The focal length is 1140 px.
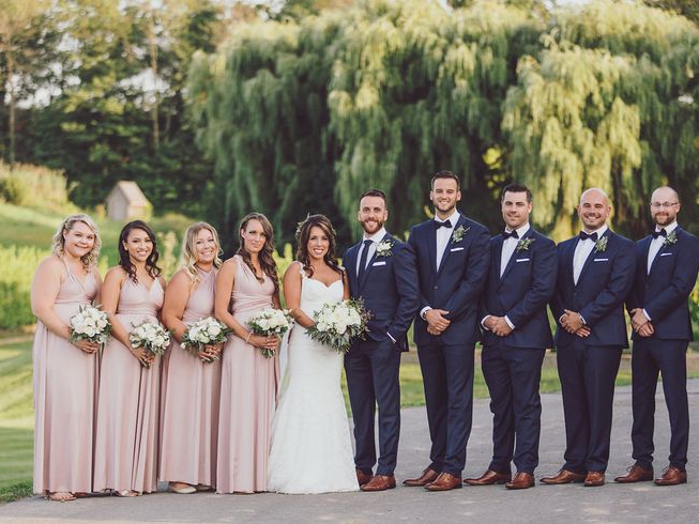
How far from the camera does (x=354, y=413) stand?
25.1 feet

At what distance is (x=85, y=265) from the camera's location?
768 centimetres

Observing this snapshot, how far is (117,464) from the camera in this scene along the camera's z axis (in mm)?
7444

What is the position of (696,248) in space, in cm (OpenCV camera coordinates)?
(222, -9, 730)

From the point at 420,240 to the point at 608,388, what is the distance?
1560 millimetres

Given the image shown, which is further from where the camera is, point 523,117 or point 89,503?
point 523,117

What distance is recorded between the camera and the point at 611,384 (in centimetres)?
734

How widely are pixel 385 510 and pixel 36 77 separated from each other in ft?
138

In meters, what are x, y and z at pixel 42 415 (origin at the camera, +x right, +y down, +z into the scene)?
(-2.00, 1.00, 7.43)

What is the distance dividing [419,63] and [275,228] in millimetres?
5570

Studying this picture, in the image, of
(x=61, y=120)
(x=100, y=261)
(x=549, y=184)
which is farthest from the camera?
(x=61, y=120)

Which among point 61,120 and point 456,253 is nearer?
point 456,253

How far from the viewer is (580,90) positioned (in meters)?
21.0

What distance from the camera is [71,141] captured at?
44114 millimetres

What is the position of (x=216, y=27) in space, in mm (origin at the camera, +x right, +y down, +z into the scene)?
(-5648, -9998, 48636)

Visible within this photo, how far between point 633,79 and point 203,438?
15.8 metres

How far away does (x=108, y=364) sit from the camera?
24.7 feet

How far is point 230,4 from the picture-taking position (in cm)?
4963

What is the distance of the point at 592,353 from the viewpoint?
24.1 ft

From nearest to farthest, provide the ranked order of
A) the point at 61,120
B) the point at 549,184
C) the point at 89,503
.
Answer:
the point at 89,503 → the point at 549,184 → the point at 61,120

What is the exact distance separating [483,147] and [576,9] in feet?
11.0

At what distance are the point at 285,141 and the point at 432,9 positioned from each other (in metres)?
4.85

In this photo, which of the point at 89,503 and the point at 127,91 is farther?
the point at 127,91
